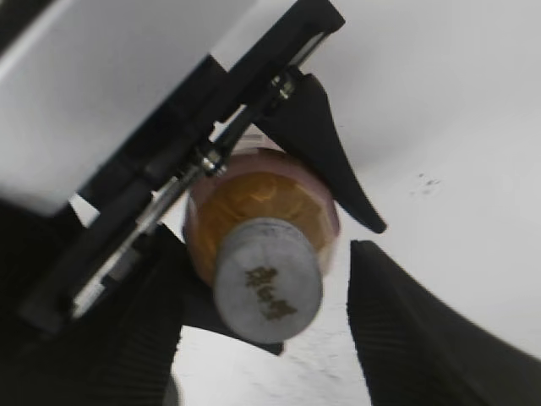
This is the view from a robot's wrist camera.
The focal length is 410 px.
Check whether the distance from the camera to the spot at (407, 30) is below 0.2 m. no
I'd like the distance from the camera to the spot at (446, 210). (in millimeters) 333 mm
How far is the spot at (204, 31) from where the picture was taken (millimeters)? 73 mm
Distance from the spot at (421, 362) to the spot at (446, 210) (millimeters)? 288 mm
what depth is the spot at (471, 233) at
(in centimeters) 33.7 cm
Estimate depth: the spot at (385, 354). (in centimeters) 9.0 cm
